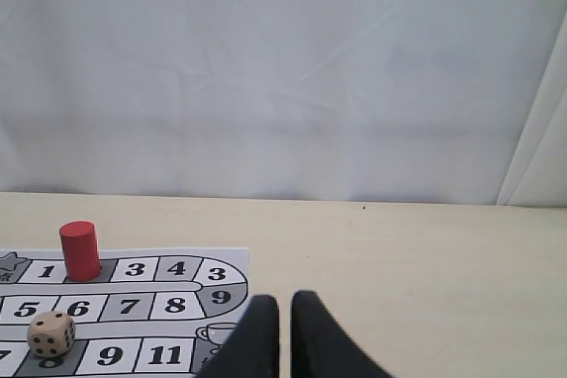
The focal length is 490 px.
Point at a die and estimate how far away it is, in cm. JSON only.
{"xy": [51, 329], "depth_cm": 40.2}
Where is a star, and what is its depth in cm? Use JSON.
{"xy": [7, 263], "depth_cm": 53.7}
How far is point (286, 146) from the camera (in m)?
0.685
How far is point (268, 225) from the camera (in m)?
0.641
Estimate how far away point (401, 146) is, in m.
0.688
